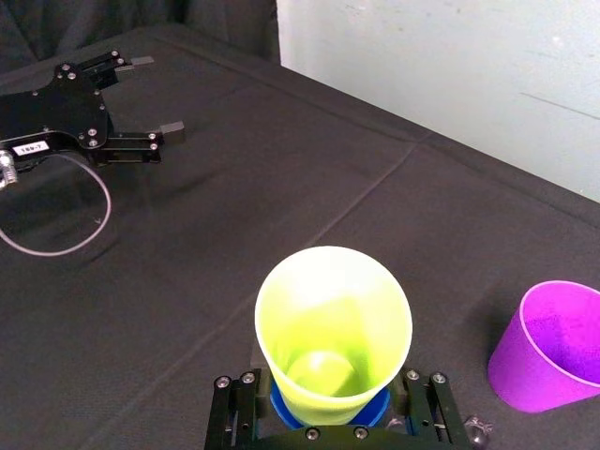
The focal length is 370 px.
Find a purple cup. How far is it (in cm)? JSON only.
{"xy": [545, 361], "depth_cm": 19.1}
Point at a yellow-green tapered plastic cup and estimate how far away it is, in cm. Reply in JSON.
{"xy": [334, 323], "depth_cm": 17.9}
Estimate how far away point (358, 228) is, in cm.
35.9
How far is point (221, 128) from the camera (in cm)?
47.3
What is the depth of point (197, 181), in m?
0.409
